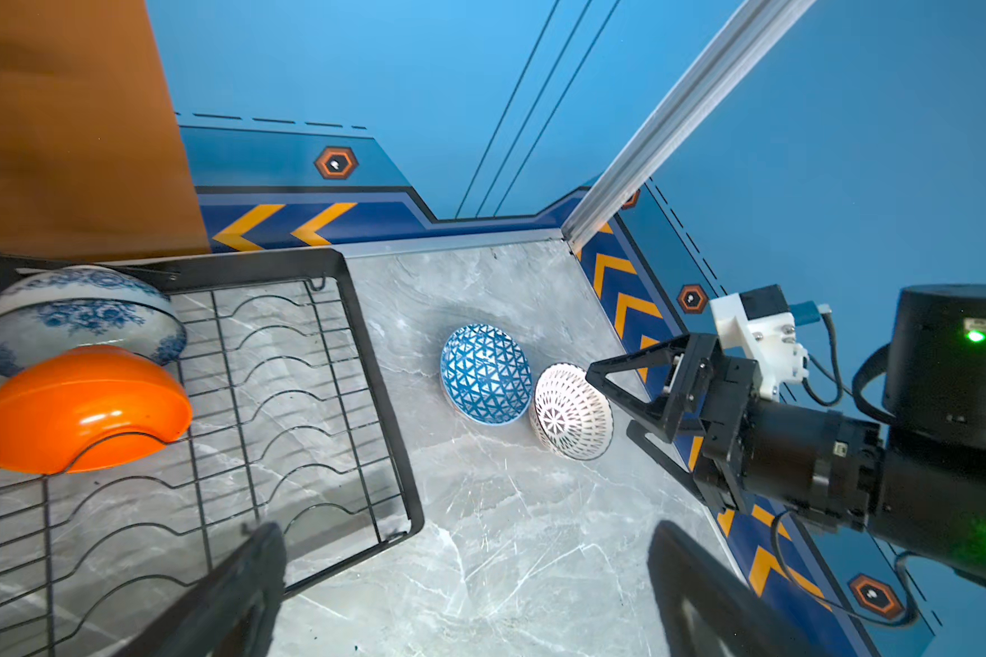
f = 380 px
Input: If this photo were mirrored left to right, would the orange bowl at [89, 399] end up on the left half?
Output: no
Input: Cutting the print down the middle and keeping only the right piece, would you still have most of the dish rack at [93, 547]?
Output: no
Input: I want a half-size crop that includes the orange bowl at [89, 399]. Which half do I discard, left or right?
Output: right
